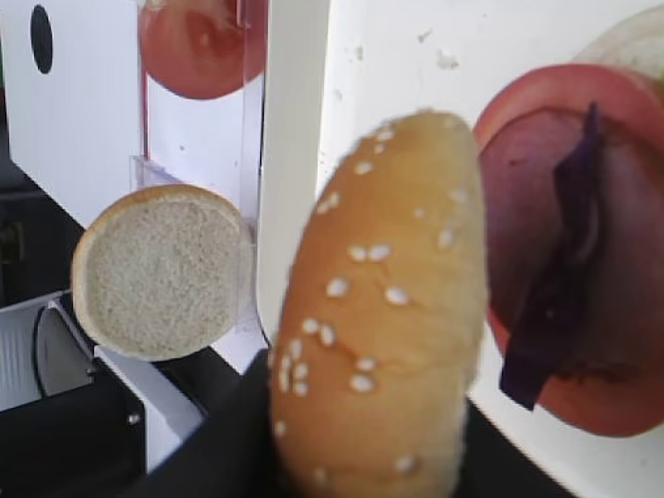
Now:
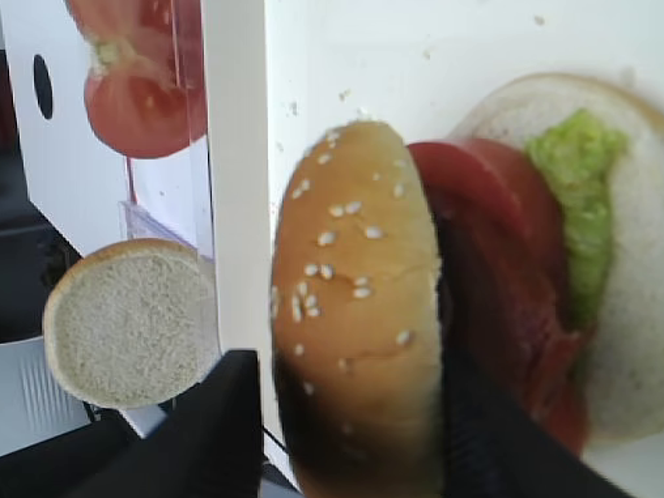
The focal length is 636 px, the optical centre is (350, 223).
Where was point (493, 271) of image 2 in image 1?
[646, 188]
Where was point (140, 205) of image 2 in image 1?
[154, 161]
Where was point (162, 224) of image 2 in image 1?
[180, 180]
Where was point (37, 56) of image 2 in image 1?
[37, 7]
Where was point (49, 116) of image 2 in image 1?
[46, 70]
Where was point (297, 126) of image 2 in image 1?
[361, 72]
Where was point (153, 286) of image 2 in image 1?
[187, 234]
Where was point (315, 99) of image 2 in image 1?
[387, 43]
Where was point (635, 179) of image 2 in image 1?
out of view
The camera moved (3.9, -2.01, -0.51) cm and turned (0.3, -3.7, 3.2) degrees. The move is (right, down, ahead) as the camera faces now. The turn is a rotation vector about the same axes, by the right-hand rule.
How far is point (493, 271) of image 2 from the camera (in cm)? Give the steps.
In image 1: (646, 188)
Lens distortion: small
With the camera's turn undone = (646, 188) rotated by (-0.3, 3.7, -3.2) degrees = (695, 172)
Shift in x = 695 − 493 = 202 px
Pixels from centre = 695 − 350 = 345 px
Depth = (focal length × move right − pixels from centre × move ahead) / shift = (636 × 3.9 − 345 × (-0.51)) / 202 = (2480.4 − (-175.95)) / 202 = 2656.35 / 202 = 13.2 cm
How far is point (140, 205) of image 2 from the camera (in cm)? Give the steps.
In image 1: (154, 161)
Lens distortion: small
With the camera's turn undone = (154, 161) rotated by (-0.3, 3.7, -3.2) degrees = (195, 175)
Shift in x = 195 − 140 = 55 px
Pixels from centre = 195 − 350 = -155 px
Depth = (focal length × move right − pixels from centre × move ahead) / shift = (636 × 3.9 − (-155) × (-0.51)) / 55 = (2480.4 − 79.05) / 55 = 2401.35 / 55 = 43.7 cm
